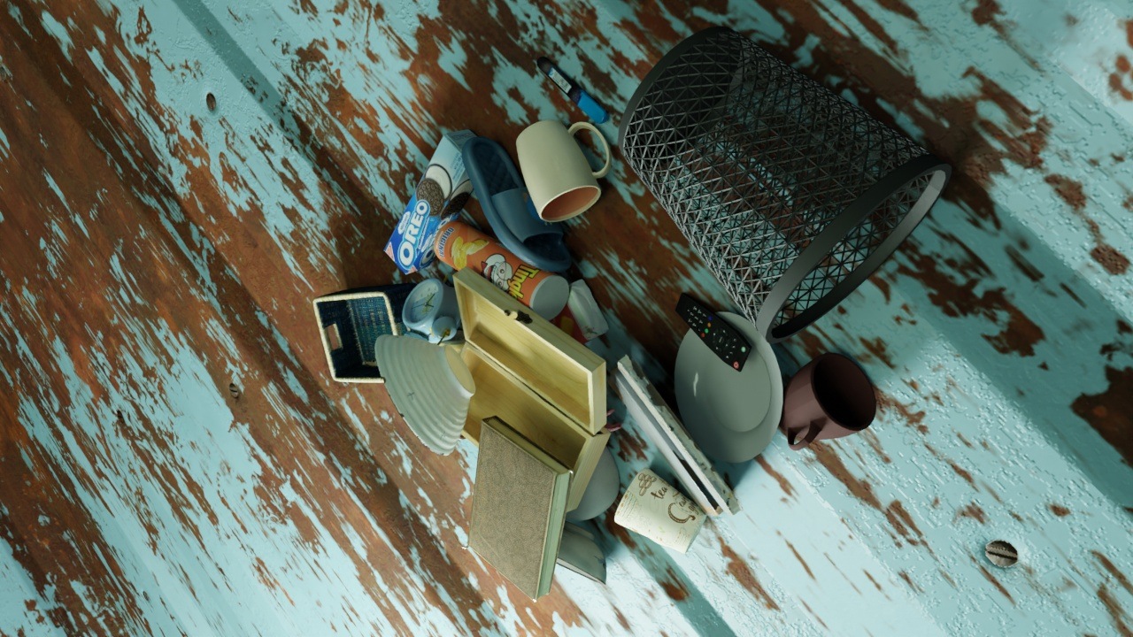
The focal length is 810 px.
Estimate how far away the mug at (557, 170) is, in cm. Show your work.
Edge pixels: (554, 120), (554, 222)
Actual span ≈ 12.4 cm
Apparent span = 222 - 120 = 102 px
Distance from the camera = focal length * actual span / apparent span = 810 * 12.4 / 102 = 98.5 cm
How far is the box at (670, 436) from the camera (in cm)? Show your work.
Edge pixels: (617, 361), (732, 514)
Actual span ≈ 22.8 cm
Apparent span = sqrt((732 - 617)^2 + (514 - 361)^2) = 191 px
Distance from the camera = focal length * actual span / apparent span = 810 * 22.8 / 191 = 96.7 cm
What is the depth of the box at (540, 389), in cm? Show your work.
Edge pixels: (460, 270), (570, 511)
Actual span ≈ 34.7 cm
Apparent span = sqrt((570 - 460)^2 + (511 - 270)^2) = 265 px
Distance from the camera = focal length * actual span / apparent span = 810 * 34.7 / 265 = 106.1 cm
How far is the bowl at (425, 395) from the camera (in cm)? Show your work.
Edge pixels: (384, 334), (448, 454)
Actual span ≈ 17.5 cm
Apparent span = sqrt((448 - 384)^2 + (454 - 334)^2) = 136 px
Distance from the camera = focal length * actual span / apparent span = 810 * 17.5 / 136 = 104.2 cm
